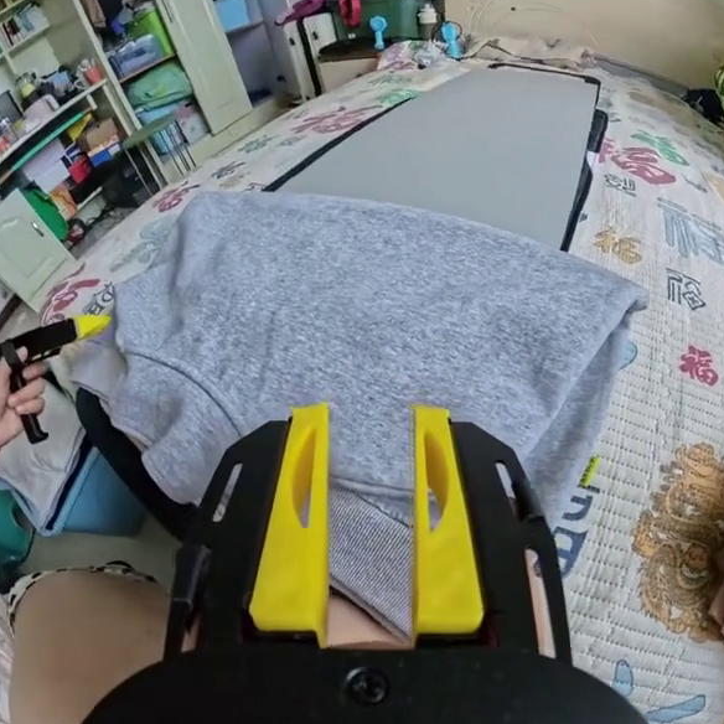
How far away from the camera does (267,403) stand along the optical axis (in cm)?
36.9

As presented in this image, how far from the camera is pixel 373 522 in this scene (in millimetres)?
304

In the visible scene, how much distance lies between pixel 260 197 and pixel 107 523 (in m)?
1.13

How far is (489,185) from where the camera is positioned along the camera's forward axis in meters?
0.62

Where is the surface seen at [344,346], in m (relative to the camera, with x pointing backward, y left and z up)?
(-0.394, 0.020, 0.018)

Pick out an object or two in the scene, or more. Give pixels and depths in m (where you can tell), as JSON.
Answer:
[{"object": "bed", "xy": [718, 310]}, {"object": "gray long sleeve", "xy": [360, 310], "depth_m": 0.420}, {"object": "flat gray board", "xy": [471, 143], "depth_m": 0.755}]

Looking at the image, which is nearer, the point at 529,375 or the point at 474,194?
the point at 529,375

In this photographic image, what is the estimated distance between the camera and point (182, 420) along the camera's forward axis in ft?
1.21

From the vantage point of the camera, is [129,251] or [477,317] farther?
[129,251]

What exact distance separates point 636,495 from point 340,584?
33.4cm

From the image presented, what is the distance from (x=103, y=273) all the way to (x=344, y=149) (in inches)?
27.98

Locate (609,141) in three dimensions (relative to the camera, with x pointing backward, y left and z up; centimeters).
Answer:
(-77.2, -70.1, 67.7)

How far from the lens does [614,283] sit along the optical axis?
1.320 ft

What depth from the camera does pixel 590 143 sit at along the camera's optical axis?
0.73 meters

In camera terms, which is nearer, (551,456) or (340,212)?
(551,456)

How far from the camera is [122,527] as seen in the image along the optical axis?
0.99 m

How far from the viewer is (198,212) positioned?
67.9 cm

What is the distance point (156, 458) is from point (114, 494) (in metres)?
0.87
